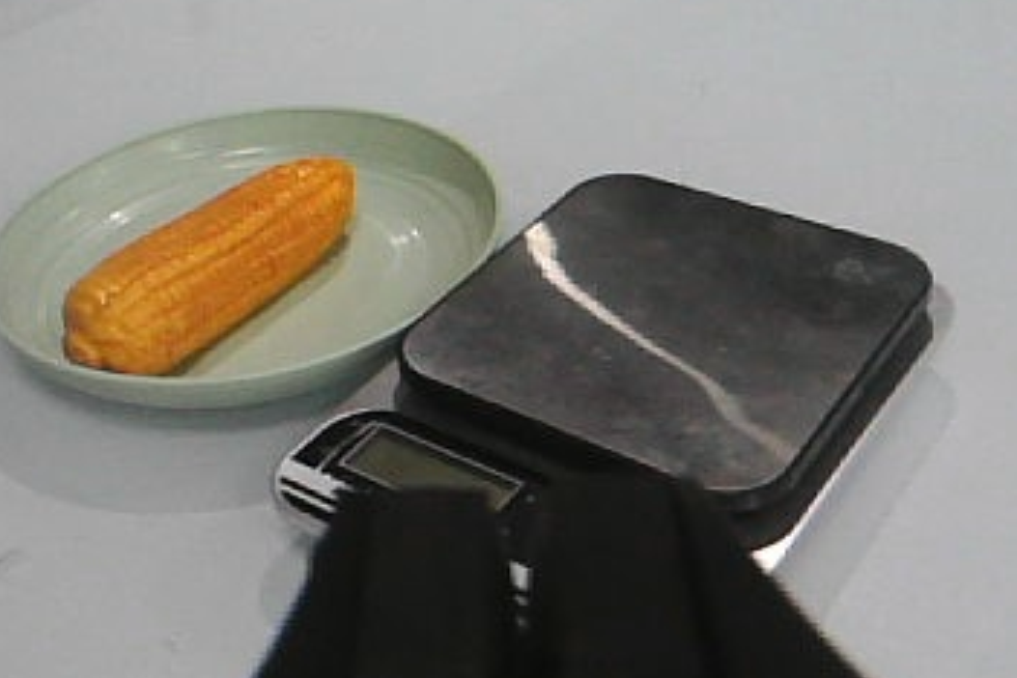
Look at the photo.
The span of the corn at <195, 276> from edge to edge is 44 millimetres.
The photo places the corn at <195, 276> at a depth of 501 millimetres.
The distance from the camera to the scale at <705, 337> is 448 millimetres.
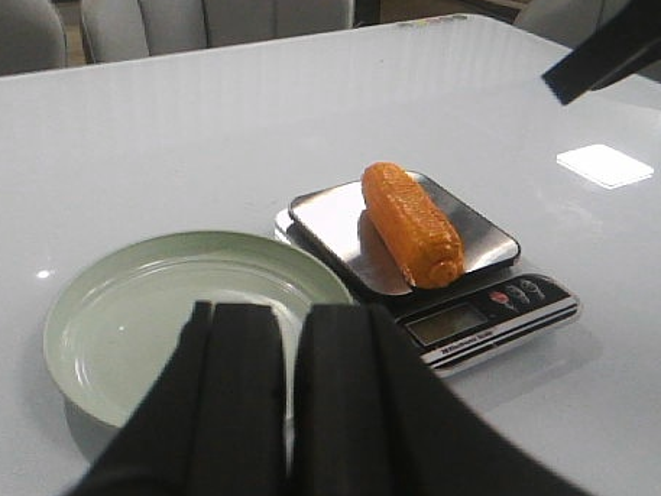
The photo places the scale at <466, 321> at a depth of 473 millimetres.
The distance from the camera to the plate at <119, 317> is 478 millimetres.
